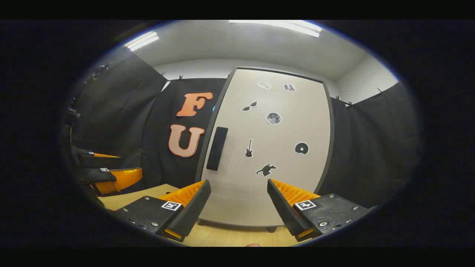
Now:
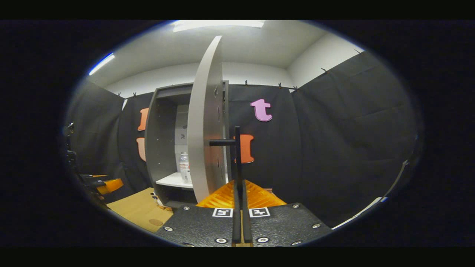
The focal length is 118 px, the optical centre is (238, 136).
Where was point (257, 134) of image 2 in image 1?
hidden
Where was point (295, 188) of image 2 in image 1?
hidden
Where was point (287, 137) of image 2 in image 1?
[338, 152]
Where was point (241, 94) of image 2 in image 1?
hidden
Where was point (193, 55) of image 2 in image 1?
[249, 51]
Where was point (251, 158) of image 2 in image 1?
hidden
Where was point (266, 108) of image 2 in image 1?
hidden
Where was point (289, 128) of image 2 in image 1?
[341, 143]
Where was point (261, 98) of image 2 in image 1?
hidden
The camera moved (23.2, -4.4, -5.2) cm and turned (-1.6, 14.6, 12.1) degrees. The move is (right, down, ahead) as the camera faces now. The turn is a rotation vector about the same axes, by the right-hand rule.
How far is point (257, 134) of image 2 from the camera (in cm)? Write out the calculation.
Match in image 1: hidden, so can't triangulate
Depth ~ 103.4 cm
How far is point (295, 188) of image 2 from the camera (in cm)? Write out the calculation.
Match in image 1: hidden, so can't triangulate
Depth ~ 93.9 cm
